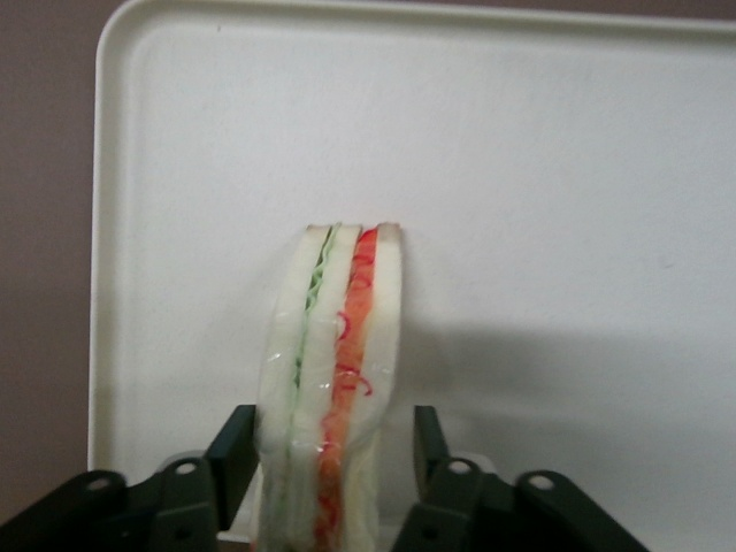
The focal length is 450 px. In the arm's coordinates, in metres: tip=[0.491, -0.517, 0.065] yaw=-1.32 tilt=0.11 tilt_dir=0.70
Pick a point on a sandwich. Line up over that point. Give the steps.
Sandwich: at (334, 368)
Where the gripper would land: (337, 424)
Error right in the picture ≈ 0.001 m
Error up in the picture ≈ 0.025 m
Picture right, in the arm's axes = (cos(yaw), sin(yaw)) = (cos(-1.32), sin(-1.32)) = (0.248, -0.969)
Picture up, in the arm's axes = (-sin(yaw), cos(yaw)) = (0.969, 0.248)
Move = error right * picture right + error up * picture up = 0.001 * (0.248, -0.969) + 0.025 * (0.969, 0.248) = (0.024, 0.005) m
Target = tip + move = (0.491, -0.517) + (0.024, 0.005) = (0.515, -0.512) m
Length of the move = sqrt(0.024^2 + 0.005^2) = 0.025 m
Lined up before the move (within 0.02 m)? 0.025 >= 0.02, so no
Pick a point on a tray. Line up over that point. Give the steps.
Tray: at (552, 173)
Where the gripper would land: (337, 424)
Error right in the picture ≈ 0.098 m
Error up in the picture ≈ 0.099 m
Picture right, in the arm's axes = (cos(yaw), sin(yaw)) = (cos(-1.32), sin(-1.32)) = (0.248, -0.969)
Picture up, in the arm's axes = (-sin(yaw), cos(yaw)) = (0.969, 0.248)
Move = error right * picture right + error up * picture up = 0.098 * (0.248, -0.969) + 0.099 * (0.969, 0.248) = (0.120, -0.070) m
Target = tip + move = (0.491, -0.517) + (0.120, -0.070) = (0.611, -0.587) m
Length of the move = sqrt(0.120^2 + (-0.070)^2) = 0.139 m
Lined up before the move (within 0.02 m)? 0.139 >= 0.02, so no
